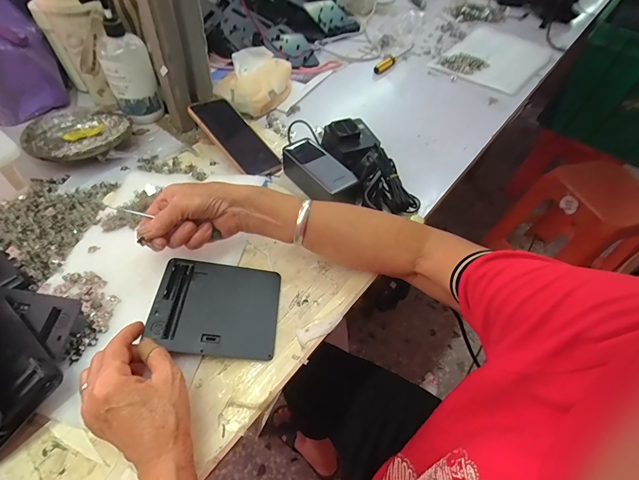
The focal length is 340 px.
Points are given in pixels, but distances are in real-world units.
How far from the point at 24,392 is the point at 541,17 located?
4.332 feet

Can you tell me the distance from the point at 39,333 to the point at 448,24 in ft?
3.880

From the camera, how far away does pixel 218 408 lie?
1.089ft

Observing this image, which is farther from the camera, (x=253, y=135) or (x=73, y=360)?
(x=253, y=135)

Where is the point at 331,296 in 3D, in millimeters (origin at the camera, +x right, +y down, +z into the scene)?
(15, 69, 414)

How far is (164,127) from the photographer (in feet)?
1.989

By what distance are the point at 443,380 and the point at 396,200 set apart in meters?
0.859

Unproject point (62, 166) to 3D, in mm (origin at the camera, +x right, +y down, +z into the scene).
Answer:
(-392, -112, 519)

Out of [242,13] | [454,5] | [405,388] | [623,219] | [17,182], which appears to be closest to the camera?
[17,182]

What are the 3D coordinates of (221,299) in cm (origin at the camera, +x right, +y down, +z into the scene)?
(-11.2, 6.8, 39.0)

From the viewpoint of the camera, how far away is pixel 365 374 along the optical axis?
2.077ft

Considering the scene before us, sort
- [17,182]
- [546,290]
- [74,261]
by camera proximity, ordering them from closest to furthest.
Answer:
[546,290], [74,261], [17,182]

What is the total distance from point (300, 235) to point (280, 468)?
0.829 m

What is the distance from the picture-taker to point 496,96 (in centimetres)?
73.9

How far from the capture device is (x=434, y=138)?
91.1 cm

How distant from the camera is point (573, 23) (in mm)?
957

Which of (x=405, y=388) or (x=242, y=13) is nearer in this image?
(x=405, y=388)

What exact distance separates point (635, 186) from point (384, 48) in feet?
3.117

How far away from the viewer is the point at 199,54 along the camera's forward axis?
1.729ft

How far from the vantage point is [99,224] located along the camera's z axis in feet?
1.481

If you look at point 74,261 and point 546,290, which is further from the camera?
point 74,261

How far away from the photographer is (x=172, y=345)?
0.344 metres

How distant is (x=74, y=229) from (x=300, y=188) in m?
0.313
